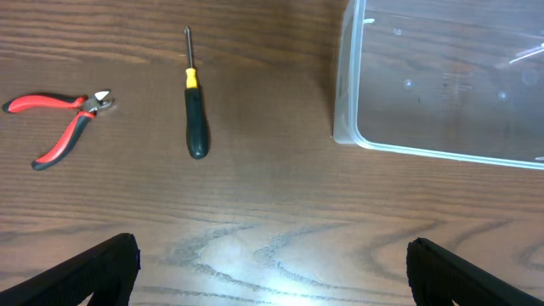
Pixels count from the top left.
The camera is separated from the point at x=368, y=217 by 0.319 metres.
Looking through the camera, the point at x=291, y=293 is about 0.311 metres away.
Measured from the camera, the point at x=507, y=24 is 0.339 metres away.
